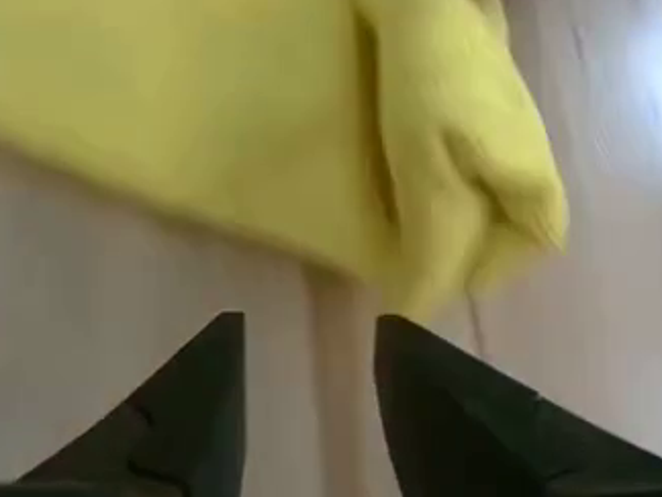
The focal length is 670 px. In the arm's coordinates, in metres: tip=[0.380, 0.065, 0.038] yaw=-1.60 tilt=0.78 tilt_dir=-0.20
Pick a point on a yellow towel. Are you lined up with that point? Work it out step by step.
Yellow towel: pixel (242, 64)
Spot straight below the gripper: (274, 392)
Error right in the image ≈ -0.010 m
Error up in the image ≈ 0.084 m
Image right, in the arm's axes = (cos(yaw), sin(yaw)) = (cos(-1.60), sin(-1.60)) = (-0.029, -1.000)
Image up, in the arm's axes = (-sin(yaw), cos(yaw)) = (1.000, -0.029)
Move = error right × image right + error up × image up = -0.010 × (-0.029, -1.000) + 0.084 × (1.000, -0.029) = (0.084, 0.008) m
Target = tip + move = (0.380, 0.065) + (0.084, 0.008) = (0.464, 0.073) m
Length of the move = √(0.084² + 0.008²) = 0.084 m
Lined up (within 0.02 m)? 0.084 ≥ 0.02, so no
